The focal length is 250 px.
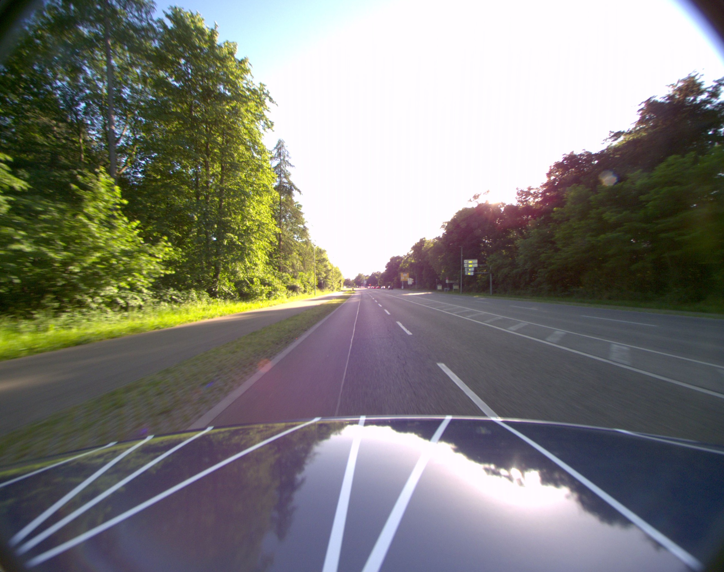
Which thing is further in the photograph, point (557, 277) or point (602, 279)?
point (557, 277)

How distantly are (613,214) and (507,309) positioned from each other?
884 centimetres

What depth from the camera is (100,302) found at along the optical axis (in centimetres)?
934

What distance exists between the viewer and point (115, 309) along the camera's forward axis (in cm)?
1008

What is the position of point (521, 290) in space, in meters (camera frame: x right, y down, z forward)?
(19.30, 0.19, 30.99)

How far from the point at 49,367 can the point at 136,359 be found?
1.46 m

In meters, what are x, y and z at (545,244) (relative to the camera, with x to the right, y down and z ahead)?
(17.84, -4.37, 24.91)

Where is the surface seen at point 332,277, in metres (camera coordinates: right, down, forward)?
(-8.87, -3.35, 73.07)

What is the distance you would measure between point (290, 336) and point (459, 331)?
5932 mm

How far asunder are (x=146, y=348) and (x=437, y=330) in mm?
9050

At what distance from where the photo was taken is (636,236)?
15.3 metres

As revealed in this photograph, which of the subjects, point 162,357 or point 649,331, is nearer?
point 162,357

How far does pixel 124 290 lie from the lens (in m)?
10.9

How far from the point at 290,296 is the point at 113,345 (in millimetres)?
24076

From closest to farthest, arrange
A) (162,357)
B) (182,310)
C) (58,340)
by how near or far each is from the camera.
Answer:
(162,357), (58,340), (182,310)

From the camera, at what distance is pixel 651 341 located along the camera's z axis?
22.6 feet

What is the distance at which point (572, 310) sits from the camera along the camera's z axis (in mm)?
14229

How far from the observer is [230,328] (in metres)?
10.6

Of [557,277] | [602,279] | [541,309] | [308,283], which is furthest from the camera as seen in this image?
[308,283]

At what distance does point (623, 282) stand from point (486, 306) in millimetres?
9918

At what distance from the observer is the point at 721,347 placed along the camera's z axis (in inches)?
243

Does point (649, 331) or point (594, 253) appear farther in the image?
point (594, 253)

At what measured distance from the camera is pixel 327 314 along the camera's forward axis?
15542 millimetres
